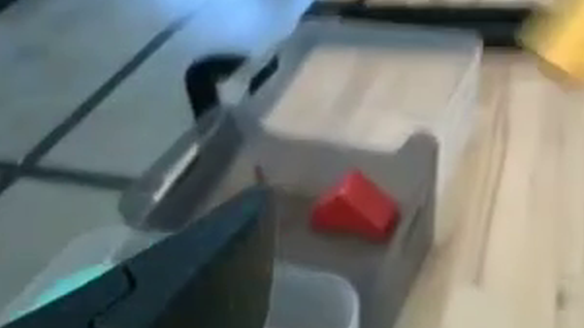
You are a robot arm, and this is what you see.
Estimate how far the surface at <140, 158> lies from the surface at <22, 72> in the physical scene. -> Approx. 1.00 meters
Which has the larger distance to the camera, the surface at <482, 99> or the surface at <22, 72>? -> The surface at <22, 72>
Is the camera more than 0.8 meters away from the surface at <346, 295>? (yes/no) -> No
